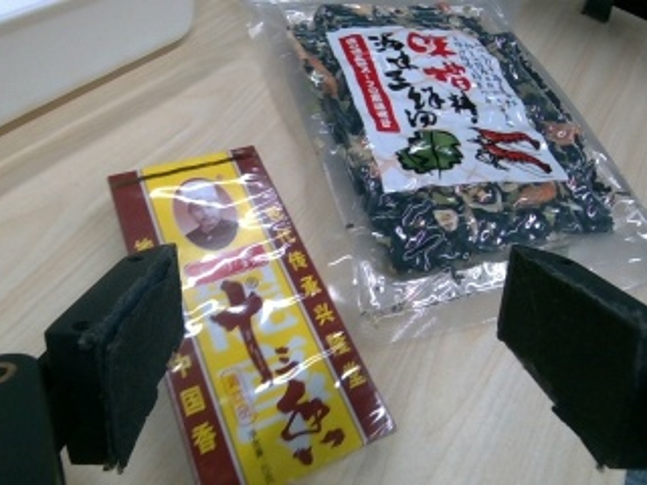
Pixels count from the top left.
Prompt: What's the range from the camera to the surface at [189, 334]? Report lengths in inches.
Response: 5 inches

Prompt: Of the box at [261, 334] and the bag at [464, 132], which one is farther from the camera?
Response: the bag

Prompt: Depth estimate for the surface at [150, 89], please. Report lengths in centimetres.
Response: 22 centimetres

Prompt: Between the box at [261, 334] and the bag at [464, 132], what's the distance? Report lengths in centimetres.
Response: 15 centimetres

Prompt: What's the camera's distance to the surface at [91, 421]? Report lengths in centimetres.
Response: 6 centimetres

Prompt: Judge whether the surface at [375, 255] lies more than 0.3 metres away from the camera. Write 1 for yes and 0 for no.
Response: 0

